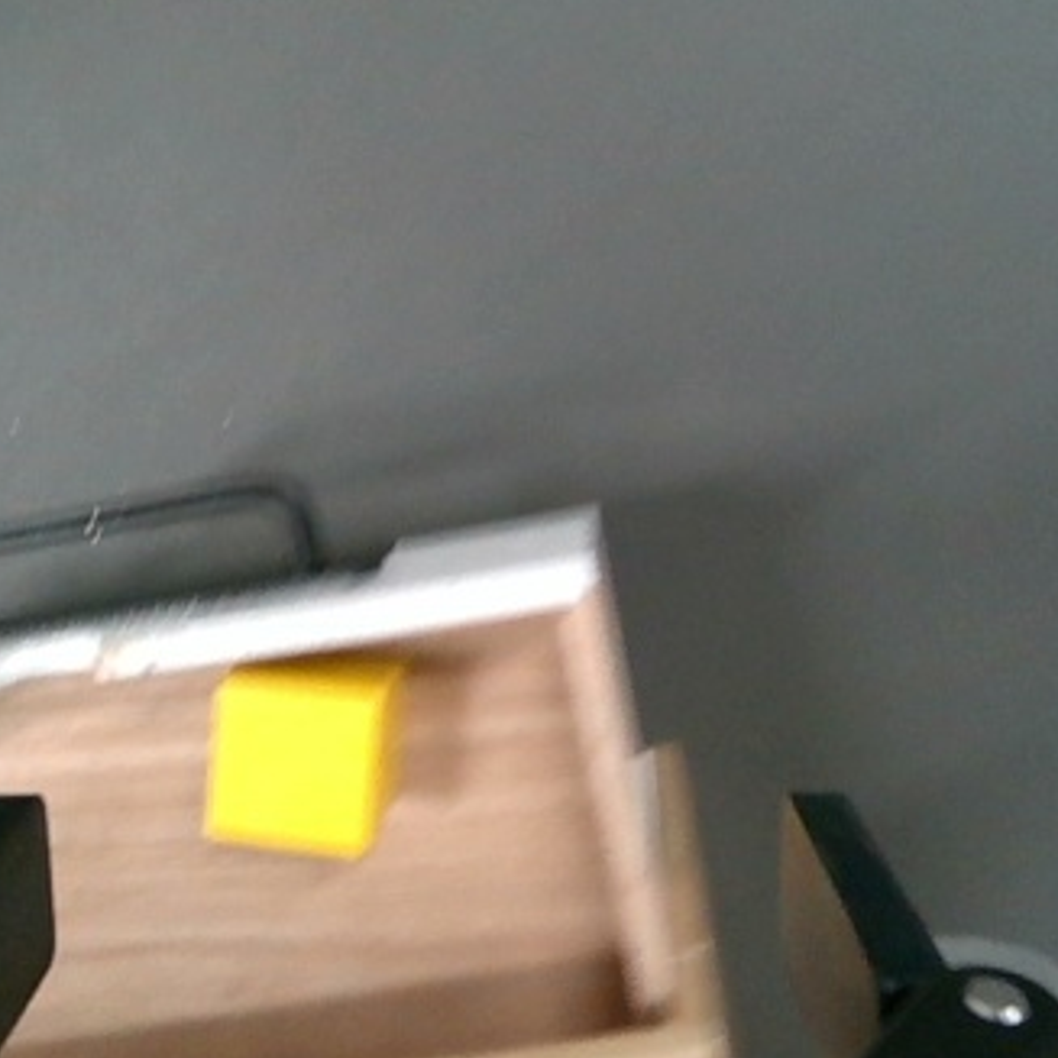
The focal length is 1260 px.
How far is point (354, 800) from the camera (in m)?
0.368
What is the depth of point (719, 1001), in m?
0.532
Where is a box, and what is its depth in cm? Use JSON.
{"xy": [483, 991], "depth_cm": 41.4}
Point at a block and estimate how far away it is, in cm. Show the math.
Location: (305, 729)
Endpoints: (213, 740), (393, 760)
Size in pixels = √((393 − 213)² + (760 − 740)²) = 181 px
Real size ≈ 5.4 cm
Distance from the camera = focal length × real size / size in pixels = 1260 × 5.4 / 181 = 37.6 cm
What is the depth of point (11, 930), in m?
0.139
